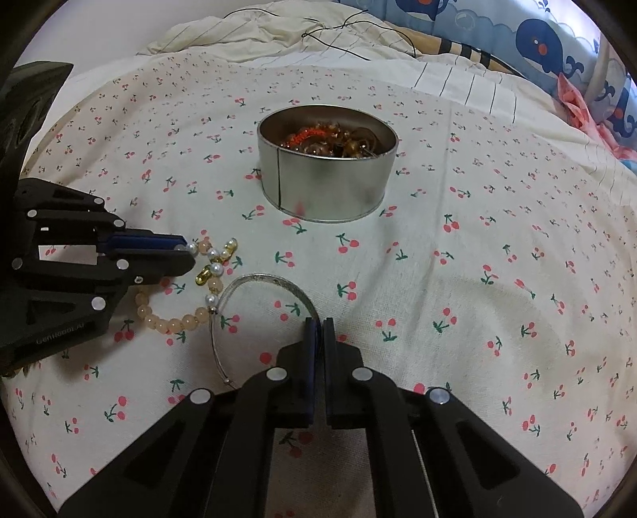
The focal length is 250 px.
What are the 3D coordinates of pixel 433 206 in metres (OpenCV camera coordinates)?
(0.081, -0.043, 0.158)

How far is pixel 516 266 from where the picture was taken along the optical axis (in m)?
0.123

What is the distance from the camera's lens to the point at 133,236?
10.8 cm

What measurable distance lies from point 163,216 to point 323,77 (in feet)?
1.172

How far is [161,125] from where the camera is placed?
0.238 metres

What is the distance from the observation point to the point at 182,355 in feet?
0.347

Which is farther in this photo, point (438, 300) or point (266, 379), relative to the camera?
point (438, 300)

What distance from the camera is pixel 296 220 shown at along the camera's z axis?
15.4 centimetres

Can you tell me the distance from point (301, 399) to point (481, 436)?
5.7 cm

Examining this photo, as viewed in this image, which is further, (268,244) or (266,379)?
(268,244)

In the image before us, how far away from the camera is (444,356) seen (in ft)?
0.328

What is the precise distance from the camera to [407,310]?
0.114 metres

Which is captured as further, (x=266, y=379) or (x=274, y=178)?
(x=274, y=178)

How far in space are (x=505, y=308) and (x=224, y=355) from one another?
0.505ft

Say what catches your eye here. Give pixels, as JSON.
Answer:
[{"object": "thin silver bangle", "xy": [255, 279]}]

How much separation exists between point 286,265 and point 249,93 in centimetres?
29.1

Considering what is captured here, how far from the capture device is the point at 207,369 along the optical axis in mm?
103

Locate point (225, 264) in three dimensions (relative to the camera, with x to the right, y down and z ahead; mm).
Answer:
(-54, -2, 133)
